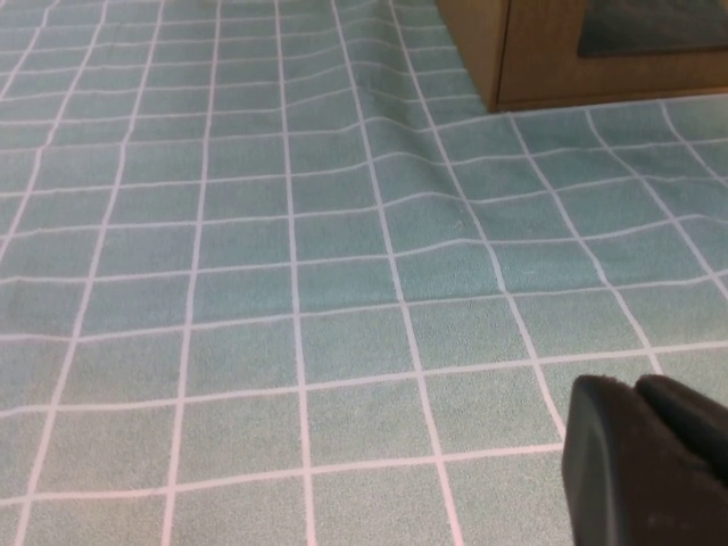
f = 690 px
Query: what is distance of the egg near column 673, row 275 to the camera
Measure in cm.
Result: Not found
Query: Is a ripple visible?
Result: Yes
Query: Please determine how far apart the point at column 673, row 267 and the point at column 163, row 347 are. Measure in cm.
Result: 22.8
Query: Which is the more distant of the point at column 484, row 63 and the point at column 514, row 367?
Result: point at column 484, row 63
